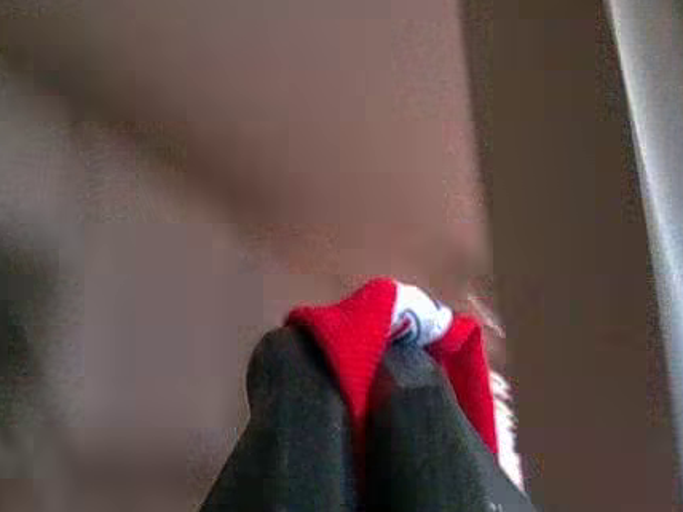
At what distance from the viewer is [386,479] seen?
6.5 cm

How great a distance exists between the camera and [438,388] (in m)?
0.075

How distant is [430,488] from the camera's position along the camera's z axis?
0.061 metres

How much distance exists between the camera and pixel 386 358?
0.265ft

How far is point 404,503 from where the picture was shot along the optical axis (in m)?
0.062

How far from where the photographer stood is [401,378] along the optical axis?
0.075 meters

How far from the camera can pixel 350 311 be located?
0.084 meters

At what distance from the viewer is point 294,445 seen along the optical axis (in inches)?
2.47

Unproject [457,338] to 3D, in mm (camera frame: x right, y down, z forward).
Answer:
(18, 13, 101)

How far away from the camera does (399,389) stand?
0.073 m
